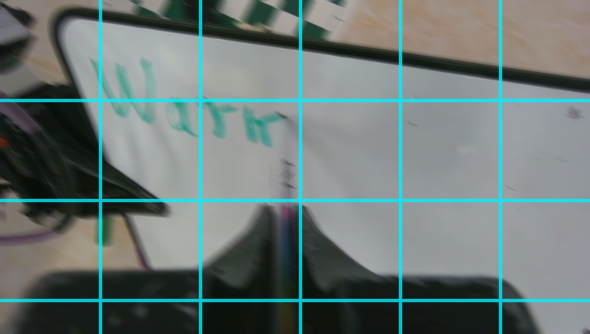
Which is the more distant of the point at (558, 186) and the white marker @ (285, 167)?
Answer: point at (558, 186)
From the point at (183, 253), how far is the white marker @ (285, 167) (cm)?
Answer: 19.9
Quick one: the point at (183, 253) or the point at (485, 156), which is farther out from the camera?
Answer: point at (183, 253)
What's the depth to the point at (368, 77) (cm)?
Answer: 16.4
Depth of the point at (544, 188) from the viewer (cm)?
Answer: 18.0
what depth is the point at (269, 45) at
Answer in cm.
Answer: 15.7
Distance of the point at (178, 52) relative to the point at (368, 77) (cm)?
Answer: 10.8
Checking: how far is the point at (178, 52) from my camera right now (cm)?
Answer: 17.1
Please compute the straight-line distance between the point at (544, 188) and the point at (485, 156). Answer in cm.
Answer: 4.3
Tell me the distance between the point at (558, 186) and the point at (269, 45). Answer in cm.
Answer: 18.7
